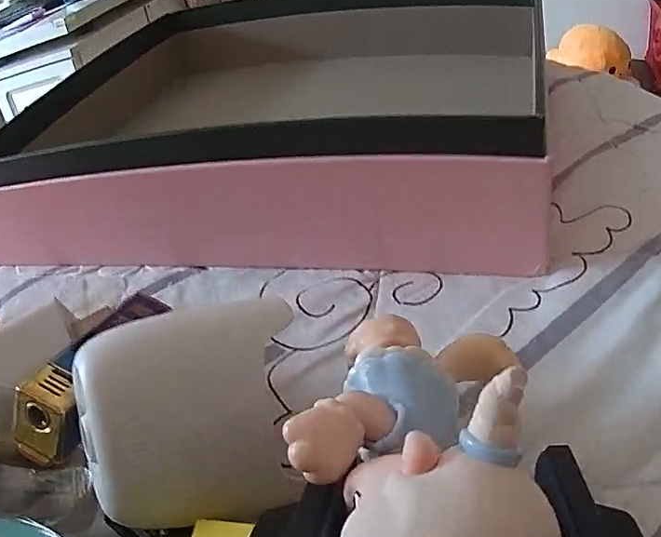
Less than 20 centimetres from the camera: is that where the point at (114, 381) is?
yes
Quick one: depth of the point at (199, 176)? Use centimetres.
20.9
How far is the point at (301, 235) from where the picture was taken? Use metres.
0.214
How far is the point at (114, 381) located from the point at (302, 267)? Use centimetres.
11.5
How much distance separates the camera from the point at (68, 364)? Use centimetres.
16.2
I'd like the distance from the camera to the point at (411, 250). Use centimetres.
20.2
